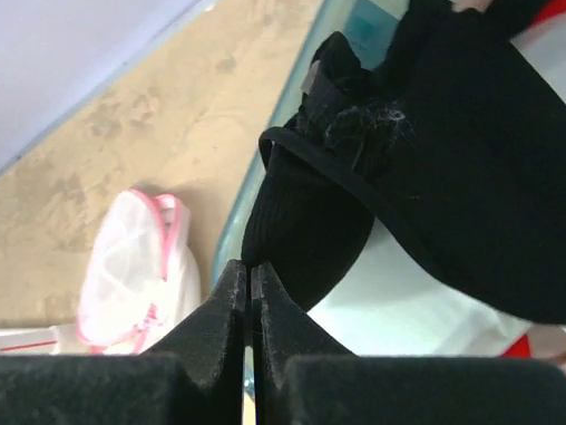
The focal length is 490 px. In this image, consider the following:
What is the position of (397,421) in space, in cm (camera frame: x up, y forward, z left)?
(-1.4, 3.2, -0.7)

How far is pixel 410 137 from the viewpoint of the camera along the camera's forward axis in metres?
0.192

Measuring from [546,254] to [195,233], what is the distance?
0.324m

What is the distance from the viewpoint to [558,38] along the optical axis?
0.658 ft

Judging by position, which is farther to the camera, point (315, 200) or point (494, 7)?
point (494, 7)

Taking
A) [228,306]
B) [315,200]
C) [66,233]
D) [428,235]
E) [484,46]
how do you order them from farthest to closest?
[66,233]
[484,46]
[428,235]
[315,200]
[228,306]

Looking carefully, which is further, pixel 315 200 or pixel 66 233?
pixel 66 233

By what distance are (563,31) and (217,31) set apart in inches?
12.90

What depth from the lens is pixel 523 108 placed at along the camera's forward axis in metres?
0.199

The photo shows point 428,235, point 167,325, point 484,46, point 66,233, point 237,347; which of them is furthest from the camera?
point 66,233

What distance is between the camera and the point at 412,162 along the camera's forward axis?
0.622ft

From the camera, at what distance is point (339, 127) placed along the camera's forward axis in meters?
0.164

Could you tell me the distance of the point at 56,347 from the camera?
494 mm

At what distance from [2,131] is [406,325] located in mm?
661

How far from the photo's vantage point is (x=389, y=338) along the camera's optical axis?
0.233 meters

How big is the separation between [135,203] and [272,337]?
410 millimetres

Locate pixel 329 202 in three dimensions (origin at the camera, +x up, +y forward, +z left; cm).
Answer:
(0.3, 15.7, -1.5)

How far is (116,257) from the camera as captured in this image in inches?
17.81

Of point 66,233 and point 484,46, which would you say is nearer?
point 484,46

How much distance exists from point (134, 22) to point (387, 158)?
436mm

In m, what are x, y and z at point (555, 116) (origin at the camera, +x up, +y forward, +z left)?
(0.038, 0.196, -0.107)

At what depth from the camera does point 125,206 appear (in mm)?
475

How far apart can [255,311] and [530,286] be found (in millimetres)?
127
